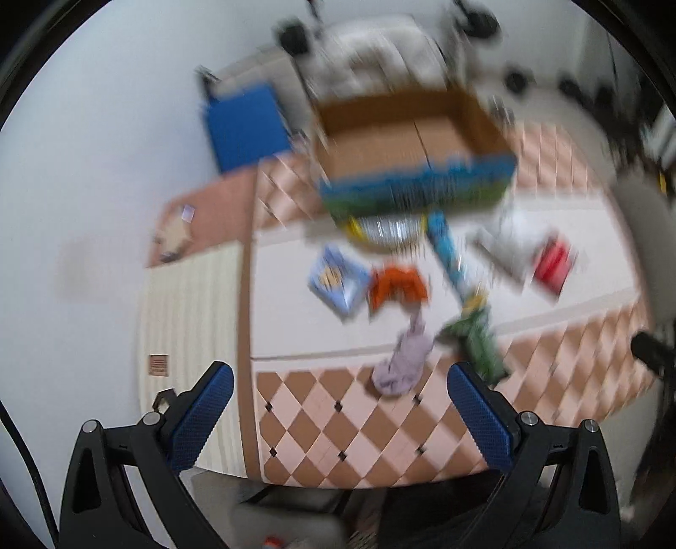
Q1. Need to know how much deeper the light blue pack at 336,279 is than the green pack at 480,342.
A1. 2.6 in

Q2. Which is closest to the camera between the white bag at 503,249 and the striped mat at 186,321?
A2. the white bag

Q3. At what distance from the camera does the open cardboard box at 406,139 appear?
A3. 17.0 in

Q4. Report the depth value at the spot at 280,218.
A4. 17.3 in

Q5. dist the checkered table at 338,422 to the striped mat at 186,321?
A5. 12.7 in

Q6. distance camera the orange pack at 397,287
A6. 13.2 in

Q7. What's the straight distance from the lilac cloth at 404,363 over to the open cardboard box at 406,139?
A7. 16.1 in

